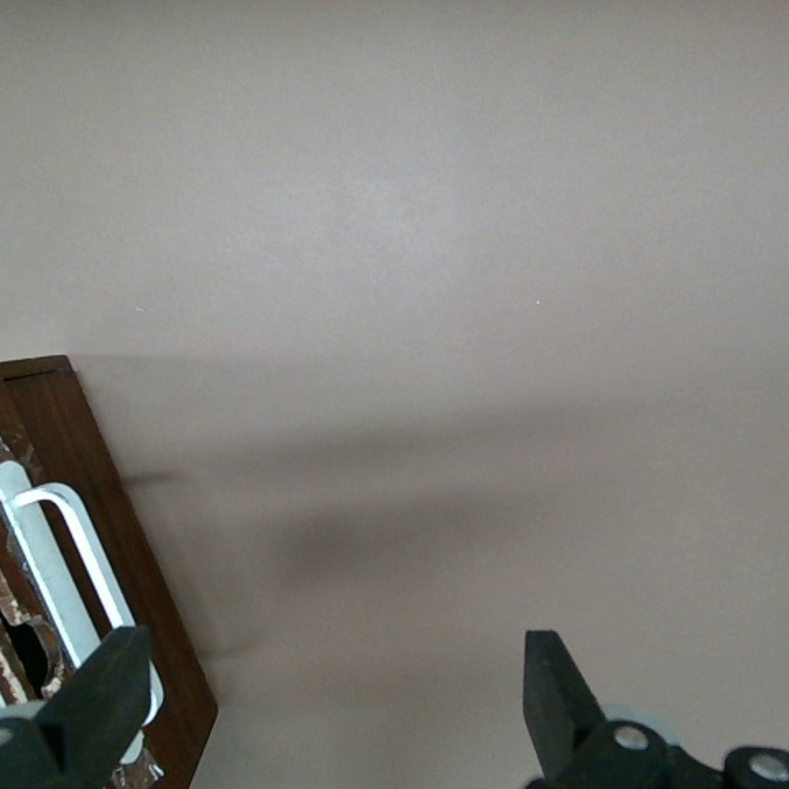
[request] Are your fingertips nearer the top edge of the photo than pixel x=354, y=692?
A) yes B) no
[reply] A
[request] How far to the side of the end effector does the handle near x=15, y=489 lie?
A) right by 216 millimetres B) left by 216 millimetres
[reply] B
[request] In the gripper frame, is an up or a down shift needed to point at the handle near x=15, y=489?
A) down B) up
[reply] A
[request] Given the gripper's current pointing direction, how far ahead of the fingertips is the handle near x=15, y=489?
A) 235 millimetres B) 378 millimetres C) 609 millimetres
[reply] A
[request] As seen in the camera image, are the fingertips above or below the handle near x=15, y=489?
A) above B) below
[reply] B
